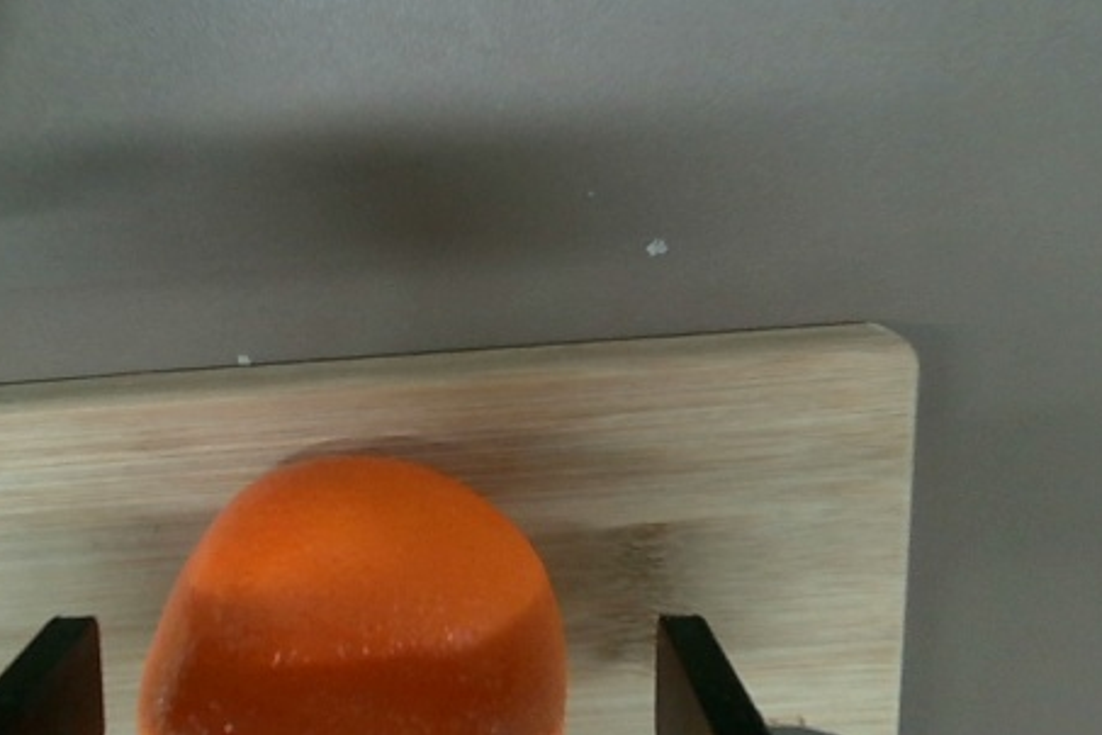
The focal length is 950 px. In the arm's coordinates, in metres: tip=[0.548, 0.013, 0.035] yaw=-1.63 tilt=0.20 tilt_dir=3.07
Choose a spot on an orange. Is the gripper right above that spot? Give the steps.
Orange: at (353, 685)
Spot straight below the gripper: (381, 637)
Offset right in the image: about -0.003 m
Offset up in the image: about 0.009 m, after correcting for the viewing angle (in raw pixels, the point is below the landing spot)
Image right, in the arm's axes = (cos(yaw), sin(yaw)) = (cos(-1.63), sin(-1.63)) = (-0.059, -0.998)
Image up, in the arm's axes = (-sin(yaw), cos(yaw)) = (0.998, -0.059)
Move = offset right * image right + offset up * image up = -0.003 * (-0.059, -0.998) + 0.009 * (0.998, -0.059) = (0.009, 0.002) m
New position = tip + move = (0.548, 0.013) + (0.009, 0.002) = (0.557, 0.015) m
Distance to move = sqrt(0.009^2 + 0.002^2) = 0.009 m
Lined up (within 0.02 m)? 0.009 < 0.02, so yes
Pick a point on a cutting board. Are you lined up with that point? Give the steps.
Cutting board: at (711, 475)
Spot straight below the gripper: (381, 637)
Offset right in the image: about 0.065 m
Offset up in the image: about 0.014 m
Image right, in the arm's axes = (cos(yaw), sin(yaw)) = (cos(-1.63), sin(-1.63)) = (-0.059, -0.998)
Image up, in the arm's axes = (-sin(yaw), cos(yaw)) = (0.998, -0.059)
Move = offset right * image right + offset up * image up = 0.065 * (-0.059, -0.998) + 0.014 * (0.998, -0.059) = (0.010, -0.066) m
New position = tip + move = (0.548, 0.013) + (0.010, -0.066) = (0.558, -0.053) m
Distance to move = sqrt(0.010^2 + (-0.066)^2) = 0.067 m
Lined up (within 0.02 m)? 0.067 >= 0.02, so no
